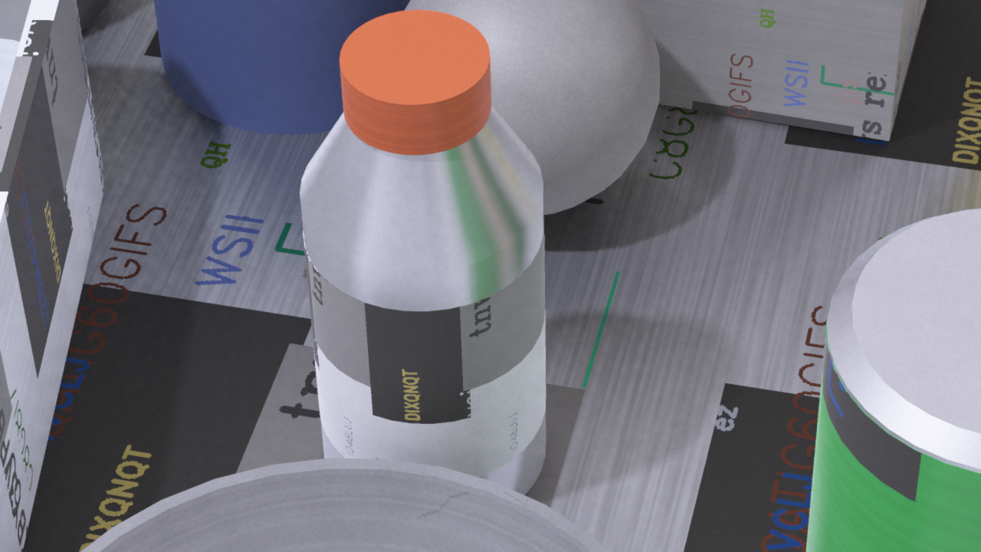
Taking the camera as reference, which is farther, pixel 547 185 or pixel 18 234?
pixel 547 185

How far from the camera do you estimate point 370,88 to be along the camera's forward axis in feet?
1.753

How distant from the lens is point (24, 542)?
23.66 inches

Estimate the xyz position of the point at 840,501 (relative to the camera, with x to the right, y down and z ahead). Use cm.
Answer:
(6.2, 4.0, 48.5)

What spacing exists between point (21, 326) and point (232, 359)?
0.207 feet

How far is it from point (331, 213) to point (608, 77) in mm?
108

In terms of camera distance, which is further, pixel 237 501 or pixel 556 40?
pixel 556 40

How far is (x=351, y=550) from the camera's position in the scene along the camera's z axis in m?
0.575

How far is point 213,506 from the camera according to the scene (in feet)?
1.869

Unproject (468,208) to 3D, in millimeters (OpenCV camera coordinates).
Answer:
(-4, -13, 546)

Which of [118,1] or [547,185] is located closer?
[547,185]

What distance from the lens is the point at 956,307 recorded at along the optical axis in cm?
47.5

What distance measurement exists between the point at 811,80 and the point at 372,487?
0.592 ft

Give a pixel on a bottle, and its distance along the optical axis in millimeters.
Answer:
(427, 260), 546 millimeters

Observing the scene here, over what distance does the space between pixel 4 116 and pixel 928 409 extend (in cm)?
23.6

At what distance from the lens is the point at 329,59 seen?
0.685m

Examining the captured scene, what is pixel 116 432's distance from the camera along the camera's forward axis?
24.61 inches

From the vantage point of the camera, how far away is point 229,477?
57.2 centimetres
